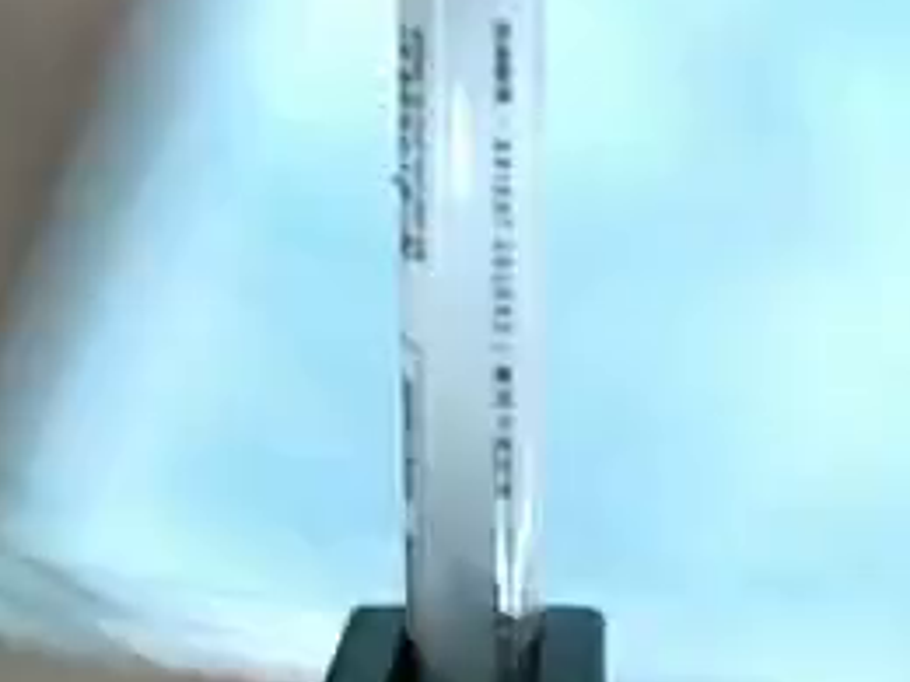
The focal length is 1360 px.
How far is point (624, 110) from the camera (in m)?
0.320
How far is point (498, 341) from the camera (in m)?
0.139
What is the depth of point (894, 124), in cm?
34.3
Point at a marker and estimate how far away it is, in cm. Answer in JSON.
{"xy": [463, 288], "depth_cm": 13.8}
